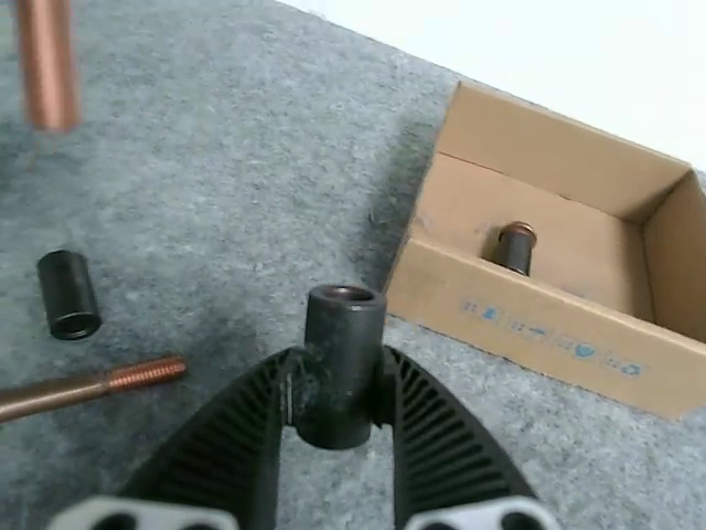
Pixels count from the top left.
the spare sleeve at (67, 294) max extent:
3.8 cm.
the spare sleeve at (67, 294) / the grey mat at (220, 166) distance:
11.3 cm.
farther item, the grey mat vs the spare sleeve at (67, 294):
The grey mat.
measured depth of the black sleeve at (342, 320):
11.1 cm.
